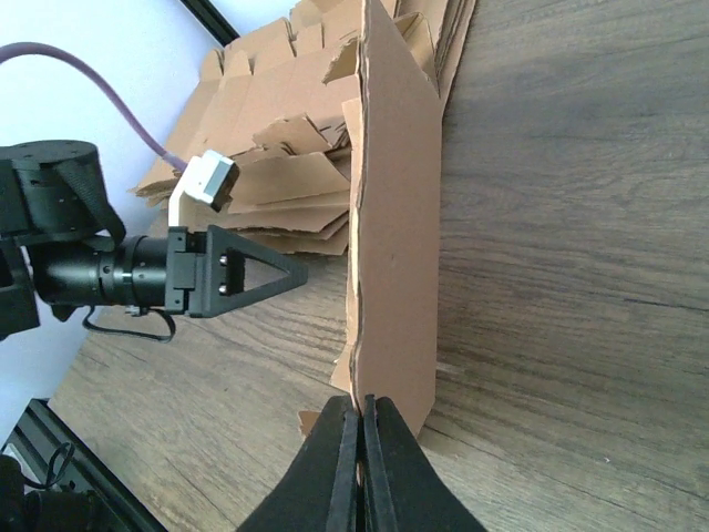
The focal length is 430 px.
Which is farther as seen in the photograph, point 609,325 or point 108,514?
point 108,514

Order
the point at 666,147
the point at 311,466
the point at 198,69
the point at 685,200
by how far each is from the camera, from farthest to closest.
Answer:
the point at 198,69, the point at 666,147, the point at 685,200, the point at 311,466

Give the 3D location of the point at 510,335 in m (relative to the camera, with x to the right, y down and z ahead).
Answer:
(0.115, 0.050, 0.314)

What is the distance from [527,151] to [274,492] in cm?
38.5

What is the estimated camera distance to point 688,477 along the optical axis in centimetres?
22.8

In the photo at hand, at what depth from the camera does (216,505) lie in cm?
38.6

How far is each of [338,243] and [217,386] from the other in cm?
20.0

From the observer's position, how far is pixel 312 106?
22.38 inches

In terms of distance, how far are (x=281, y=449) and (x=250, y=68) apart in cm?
59.4

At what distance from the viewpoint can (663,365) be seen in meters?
0.255

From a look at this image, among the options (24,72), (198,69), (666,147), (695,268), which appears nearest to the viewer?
(695,268)

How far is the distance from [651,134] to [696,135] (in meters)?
0.027

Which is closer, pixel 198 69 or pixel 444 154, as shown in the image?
pixel 444 154

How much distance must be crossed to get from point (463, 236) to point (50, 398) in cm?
64.8

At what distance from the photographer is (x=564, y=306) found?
0.302 meters

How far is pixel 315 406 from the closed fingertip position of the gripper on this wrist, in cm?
29.7

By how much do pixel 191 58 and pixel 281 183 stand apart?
20.33 inches

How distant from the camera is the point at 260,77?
68.2cm

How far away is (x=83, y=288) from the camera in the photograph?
12.88 inches

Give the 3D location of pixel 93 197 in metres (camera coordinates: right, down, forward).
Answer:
(-0.186, -0.049, 0.309)

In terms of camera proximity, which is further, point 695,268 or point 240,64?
point 240,64

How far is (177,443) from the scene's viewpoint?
0.449m

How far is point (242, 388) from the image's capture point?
0.435 meters

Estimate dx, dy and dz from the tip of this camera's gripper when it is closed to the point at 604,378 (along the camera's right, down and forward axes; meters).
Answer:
(0.157, 0.036, 0.174)

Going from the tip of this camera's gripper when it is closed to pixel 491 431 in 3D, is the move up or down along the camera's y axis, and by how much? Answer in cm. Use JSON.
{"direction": "down", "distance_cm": 7.8}

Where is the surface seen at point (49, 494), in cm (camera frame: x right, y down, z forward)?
(-30.2, 22.8, 42.7)

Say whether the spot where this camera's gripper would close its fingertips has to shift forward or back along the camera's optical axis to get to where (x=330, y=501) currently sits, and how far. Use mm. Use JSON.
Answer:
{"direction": "back", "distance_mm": 37}
